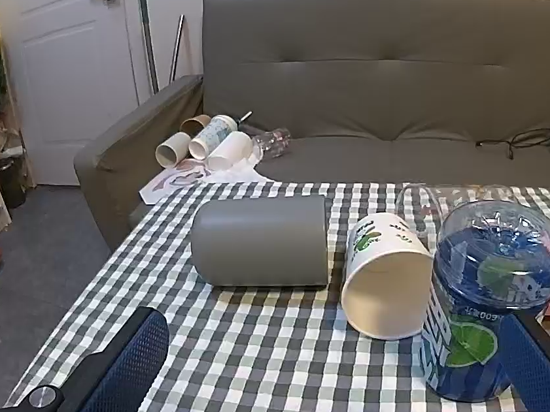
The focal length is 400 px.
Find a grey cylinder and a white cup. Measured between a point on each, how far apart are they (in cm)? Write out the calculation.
Grey cylinder: pixel (243, 241), depth ≈ 28.3 cm
White cup: pixel (203, 143), depth ≈ 102.2 cm
Difference in the image plane ≈ 32.7 cm
Depth difference = 102.2 - 28.3 = 73.9 cm
Straight-line distance = sqrt(difference in the image plane^2 + depth difference^2) = sqrt(32.7^2 + 73.9^2) = 80.8 cm
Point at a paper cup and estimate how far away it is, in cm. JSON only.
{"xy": [171, 153], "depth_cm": 101.8}
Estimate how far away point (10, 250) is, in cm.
120.3
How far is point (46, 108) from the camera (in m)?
1.45
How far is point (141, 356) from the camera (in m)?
0.09
